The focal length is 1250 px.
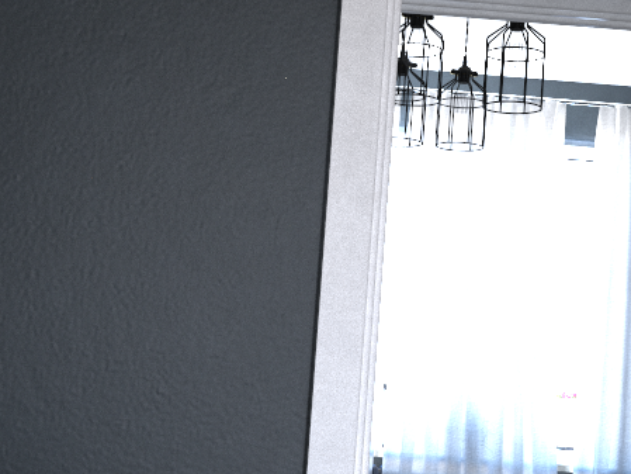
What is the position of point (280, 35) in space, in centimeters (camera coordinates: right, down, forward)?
(-6, -34, 214)

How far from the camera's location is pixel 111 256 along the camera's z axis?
6.83ft

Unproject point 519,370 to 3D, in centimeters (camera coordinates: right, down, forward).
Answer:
(107, 70, 664)

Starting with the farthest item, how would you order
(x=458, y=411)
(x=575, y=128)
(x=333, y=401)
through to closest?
(x=575, y=128) > (x=458, y=411) > (x=333, y=401)

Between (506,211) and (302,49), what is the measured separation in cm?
472

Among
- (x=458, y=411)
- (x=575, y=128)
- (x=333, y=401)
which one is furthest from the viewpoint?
(x=575, y=128)

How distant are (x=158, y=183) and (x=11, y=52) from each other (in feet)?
1.10

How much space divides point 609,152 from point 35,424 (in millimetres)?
5286

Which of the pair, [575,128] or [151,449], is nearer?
[151,449]

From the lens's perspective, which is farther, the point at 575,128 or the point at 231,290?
the point at 575,128

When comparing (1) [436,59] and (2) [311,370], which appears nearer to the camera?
(2) [311,370]

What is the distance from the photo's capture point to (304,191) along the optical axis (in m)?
2.12

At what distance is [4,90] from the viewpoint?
82.5 inches

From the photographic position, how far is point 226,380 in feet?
6.82

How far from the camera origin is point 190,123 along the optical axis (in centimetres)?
211

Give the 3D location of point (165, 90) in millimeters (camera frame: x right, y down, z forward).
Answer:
(-257, -249, 2115)

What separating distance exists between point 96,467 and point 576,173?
559cm

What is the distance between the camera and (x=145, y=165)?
210cm

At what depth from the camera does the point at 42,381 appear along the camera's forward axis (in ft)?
6.74

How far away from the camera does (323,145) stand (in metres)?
2.13

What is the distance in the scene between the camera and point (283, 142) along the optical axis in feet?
6.96

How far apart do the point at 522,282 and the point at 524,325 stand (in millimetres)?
231

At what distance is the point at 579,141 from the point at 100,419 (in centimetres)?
544
